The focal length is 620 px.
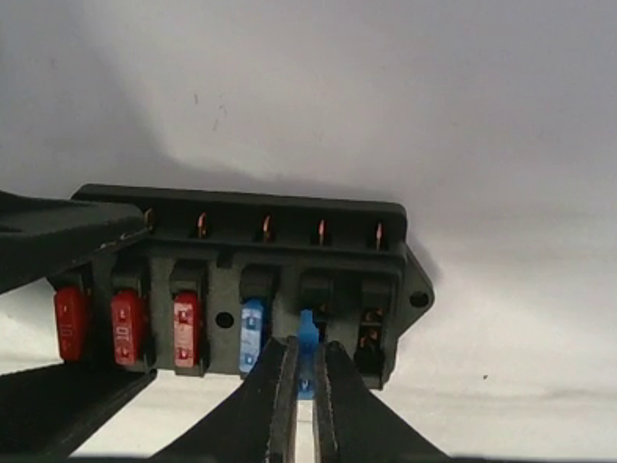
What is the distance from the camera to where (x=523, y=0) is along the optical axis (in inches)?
6.12

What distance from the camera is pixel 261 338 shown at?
0.512 feet

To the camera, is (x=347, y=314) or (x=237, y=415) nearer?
(x=237, y=415)

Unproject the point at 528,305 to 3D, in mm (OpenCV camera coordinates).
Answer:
(67, 22, 185)

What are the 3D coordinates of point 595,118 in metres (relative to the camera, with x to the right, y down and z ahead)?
(0.076, -0.030, 0.164)

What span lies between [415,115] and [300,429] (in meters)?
0.10

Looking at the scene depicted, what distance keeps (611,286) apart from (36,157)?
0.17 meters

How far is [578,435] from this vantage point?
20.1cm

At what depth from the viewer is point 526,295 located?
0.18 m

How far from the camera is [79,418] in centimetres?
14.8

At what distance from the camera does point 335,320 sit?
0.522ft

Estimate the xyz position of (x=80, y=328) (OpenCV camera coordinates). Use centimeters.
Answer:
(-6.0, 2.6, 16.2)

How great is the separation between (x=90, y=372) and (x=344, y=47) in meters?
0.11

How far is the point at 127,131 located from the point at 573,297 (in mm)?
139

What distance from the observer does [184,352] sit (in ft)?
0.52

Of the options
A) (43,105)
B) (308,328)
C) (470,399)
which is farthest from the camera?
(470,399)

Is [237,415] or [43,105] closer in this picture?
[237,415]

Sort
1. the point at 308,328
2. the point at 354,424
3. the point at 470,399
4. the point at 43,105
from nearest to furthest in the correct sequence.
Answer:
the point at 354,424 → the point at 308,328 → the point at 43,105 → the point at 470,399

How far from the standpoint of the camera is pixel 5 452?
5.19 inches

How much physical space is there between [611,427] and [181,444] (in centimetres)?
17.2

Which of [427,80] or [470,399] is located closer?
[427,80]

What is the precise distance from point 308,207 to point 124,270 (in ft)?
0.17

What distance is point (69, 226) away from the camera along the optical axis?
136 millimetres
